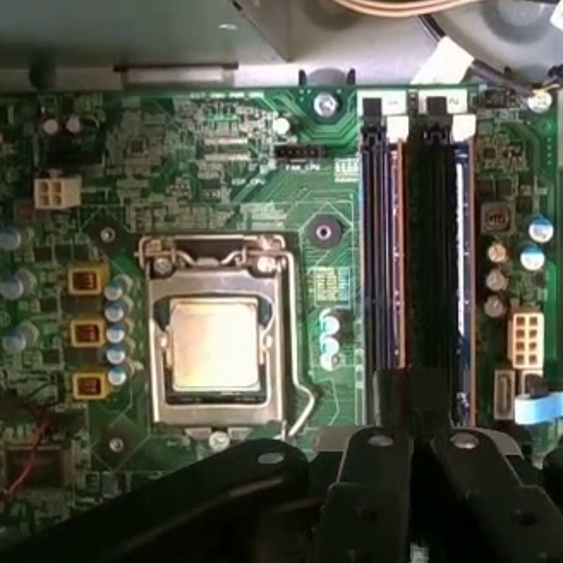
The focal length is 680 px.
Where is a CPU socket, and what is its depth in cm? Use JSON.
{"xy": [222, 290], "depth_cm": 23.1}
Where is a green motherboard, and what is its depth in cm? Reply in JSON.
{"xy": [122, 273], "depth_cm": 23.5}
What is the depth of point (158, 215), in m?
0.235
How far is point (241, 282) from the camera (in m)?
0.231
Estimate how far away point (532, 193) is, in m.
0.232
